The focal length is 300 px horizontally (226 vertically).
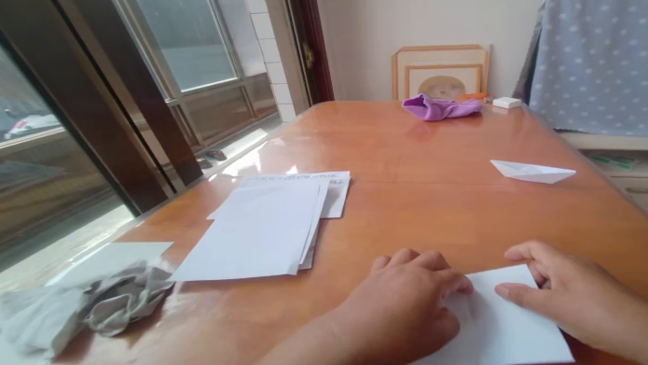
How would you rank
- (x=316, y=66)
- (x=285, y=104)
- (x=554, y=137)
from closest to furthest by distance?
(x=554, y=137) → (x=316, y=66) → (x=285, y=104)

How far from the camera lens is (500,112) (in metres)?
0.879

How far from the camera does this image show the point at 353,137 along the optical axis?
829mm

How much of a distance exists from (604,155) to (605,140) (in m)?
0.151

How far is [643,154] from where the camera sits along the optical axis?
3.625 ft

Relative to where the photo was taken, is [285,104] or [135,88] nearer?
[135,88]

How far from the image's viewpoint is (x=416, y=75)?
136.7 centimetres

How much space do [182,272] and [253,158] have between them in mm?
2677

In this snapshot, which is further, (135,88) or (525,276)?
(135,88)

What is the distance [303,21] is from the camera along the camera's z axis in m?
1.176

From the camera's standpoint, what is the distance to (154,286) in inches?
17.09

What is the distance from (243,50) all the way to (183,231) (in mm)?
3228

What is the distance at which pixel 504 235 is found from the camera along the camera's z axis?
0.391 m

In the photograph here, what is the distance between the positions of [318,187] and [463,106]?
2.017 ft

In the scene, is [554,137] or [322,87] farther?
[322,87]

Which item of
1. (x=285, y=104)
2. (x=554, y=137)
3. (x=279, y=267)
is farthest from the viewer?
(x=285, y=104)

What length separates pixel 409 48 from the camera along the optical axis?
1302 millimetres

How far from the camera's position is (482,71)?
126.5 centimetres

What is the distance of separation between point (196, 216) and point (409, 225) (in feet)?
1.197

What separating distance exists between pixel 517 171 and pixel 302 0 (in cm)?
122.8

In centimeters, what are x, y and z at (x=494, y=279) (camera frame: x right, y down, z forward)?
(18.3, 13.9, 31.6)

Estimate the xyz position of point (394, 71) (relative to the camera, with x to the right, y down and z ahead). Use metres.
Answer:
(0.352, -0.755, 1.407)

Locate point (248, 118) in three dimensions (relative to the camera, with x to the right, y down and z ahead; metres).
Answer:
(-0.863, -1.001, 3.603)
